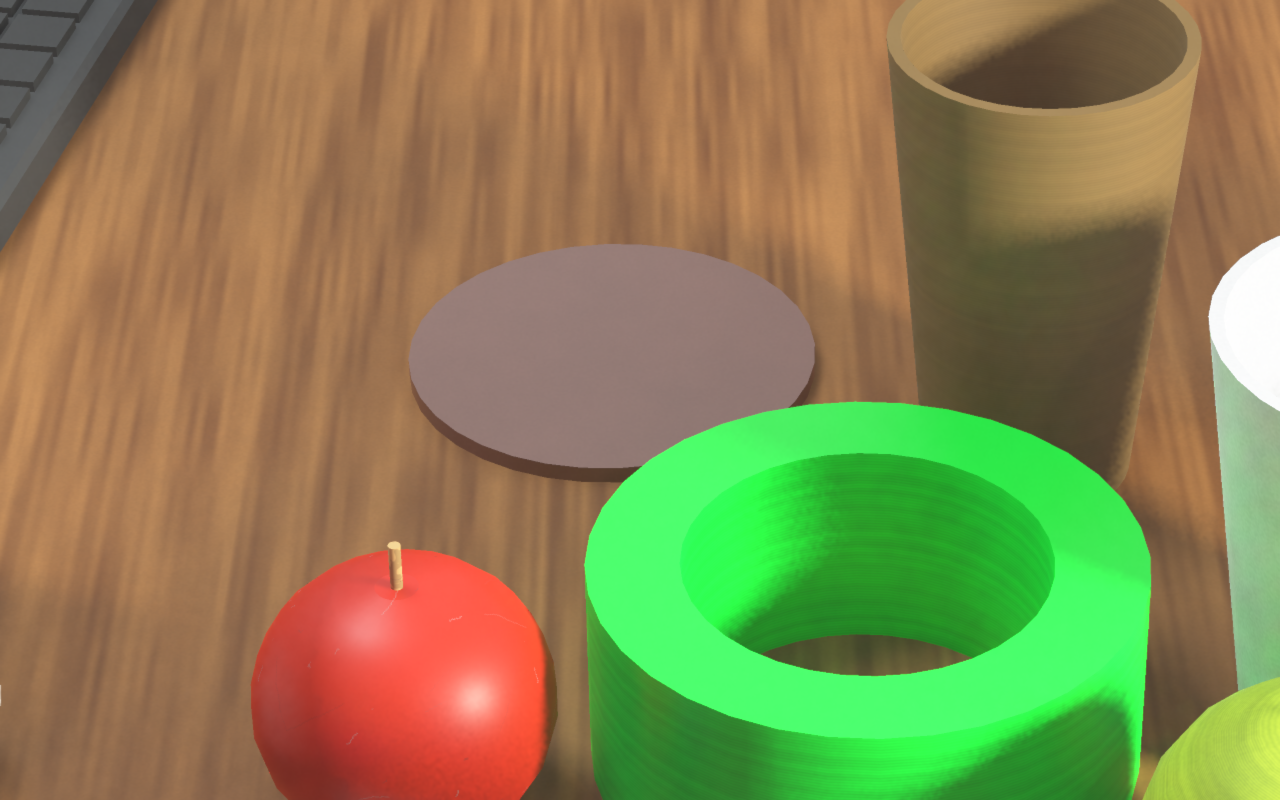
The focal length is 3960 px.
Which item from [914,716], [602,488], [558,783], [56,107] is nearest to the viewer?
[914,716]

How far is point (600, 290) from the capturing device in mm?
971

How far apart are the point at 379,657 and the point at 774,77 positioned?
0.335 m

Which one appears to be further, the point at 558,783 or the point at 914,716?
the point at 558,783

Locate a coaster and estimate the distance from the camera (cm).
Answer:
[605,357], 94.7 cm

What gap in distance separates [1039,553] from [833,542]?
0.051 meters

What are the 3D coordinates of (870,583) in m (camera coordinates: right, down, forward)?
(0.050, 0.040, 0.854)

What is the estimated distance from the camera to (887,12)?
3.589 ft

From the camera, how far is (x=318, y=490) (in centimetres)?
91.1

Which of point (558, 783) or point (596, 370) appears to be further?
point (596, 370)

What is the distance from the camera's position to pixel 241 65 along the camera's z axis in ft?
3.532

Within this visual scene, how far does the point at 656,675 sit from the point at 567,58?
1.105 feet

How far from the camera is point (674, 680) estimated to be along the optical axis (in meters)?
0.772

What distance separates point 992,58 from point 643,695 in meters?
0.190

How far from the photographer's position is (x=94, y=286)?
3.232 ft

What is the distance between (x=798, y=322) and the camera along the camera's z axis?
0.958 metres

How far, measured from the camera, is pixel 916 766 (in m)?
0.760

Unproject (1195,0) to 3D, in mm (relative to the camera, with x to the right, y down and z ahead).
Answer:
(154, -110, 1096)
